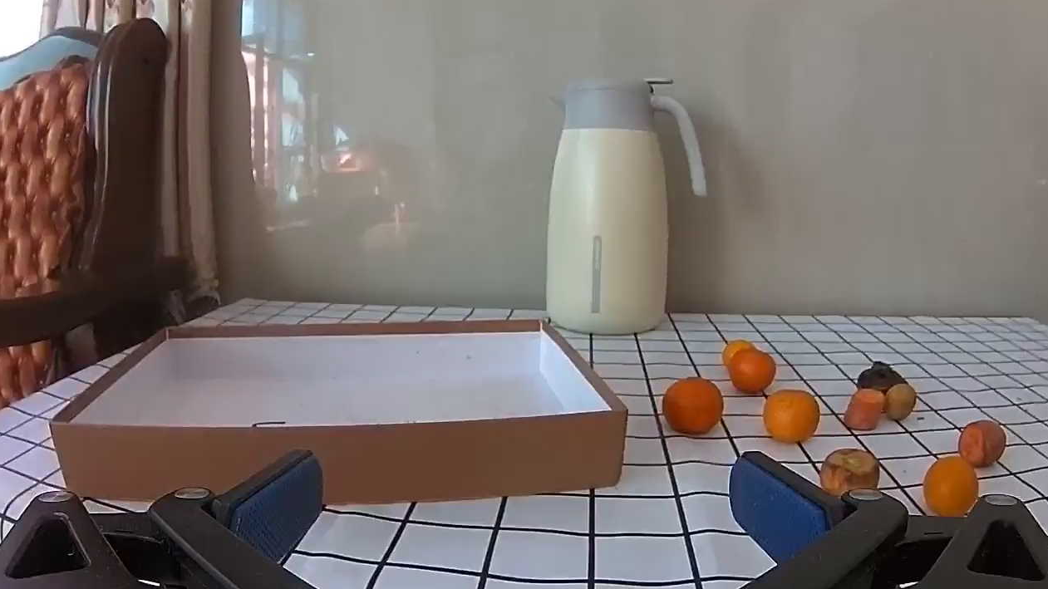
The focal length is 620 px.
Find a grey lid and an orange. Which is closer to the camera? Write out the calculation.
Grey lid: at (600, 101), depth ≈ 62.4 cm
Orange: at (789, 409), depth ≈ 38.4 cm
Compare the depths: 38.4 < 62.4
Closer: orange
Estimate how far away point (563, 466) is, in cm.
33.5
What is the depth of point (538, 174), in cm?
77.8
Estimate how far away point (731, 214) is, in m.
0.761
